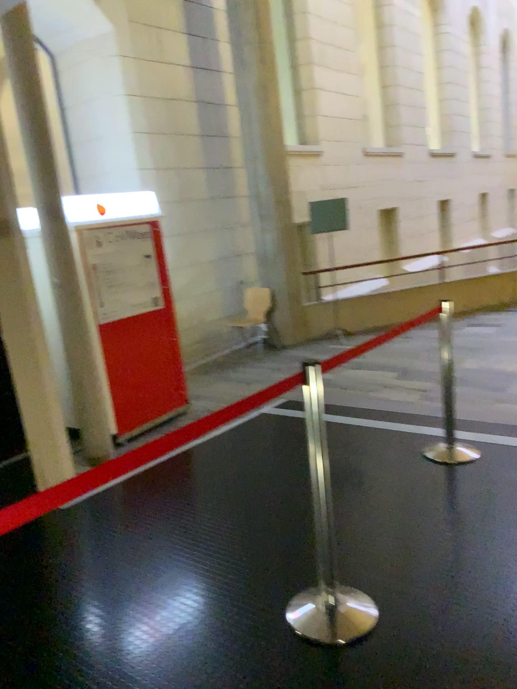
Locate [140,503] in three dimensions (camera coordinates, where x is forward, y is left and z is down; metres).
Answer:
(3.36, 0.69, 0.98)

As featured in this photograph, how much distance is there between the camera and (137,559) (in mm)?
2746

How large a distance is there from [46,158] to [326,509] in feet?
10.8

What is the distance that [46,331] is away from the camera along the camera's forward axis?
3686 millimetres

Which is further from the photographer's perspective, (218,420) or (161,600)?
(161,600)

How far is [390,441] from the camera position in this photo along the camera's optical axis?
4.06 metres

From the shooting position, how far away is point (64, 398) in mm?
4379

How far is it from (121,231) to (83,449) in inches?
70.2

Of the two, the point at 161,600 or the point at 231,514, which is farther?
the point at 231,514

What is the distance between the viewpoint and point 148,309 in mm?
4902

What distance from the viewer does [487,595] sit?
2.27m

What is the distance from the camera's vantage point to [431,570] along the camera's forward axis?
245 cm

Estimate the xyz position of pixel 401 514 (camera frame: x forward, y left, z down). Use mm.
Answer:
(2971, -746, 918)

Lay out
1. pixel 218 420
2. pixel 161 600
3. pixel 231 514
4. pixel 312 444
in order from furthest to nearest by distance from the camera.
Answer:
pixel 231 514, pixel 161 600, pixel 312 444, pixel 218 420

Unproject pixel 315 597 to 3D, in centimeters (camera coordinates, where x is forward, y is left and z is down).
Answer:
(229, -23, 104)

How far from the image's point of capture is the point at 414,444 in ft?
13.0

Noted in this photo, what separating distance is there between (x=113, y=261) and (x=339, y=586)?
327 cm

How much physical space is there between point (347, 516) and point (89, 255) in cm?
282

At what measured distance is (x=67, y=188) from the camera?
4.92 metres

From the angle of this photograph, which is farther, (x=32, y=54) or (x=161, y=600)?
(x=32, y=54)

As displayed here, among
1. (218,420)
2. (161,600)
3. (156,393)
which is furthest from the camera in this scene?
(156,393)

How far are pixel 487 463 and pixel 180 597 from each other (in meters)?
2.11

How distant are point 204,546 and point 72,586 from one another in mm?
628
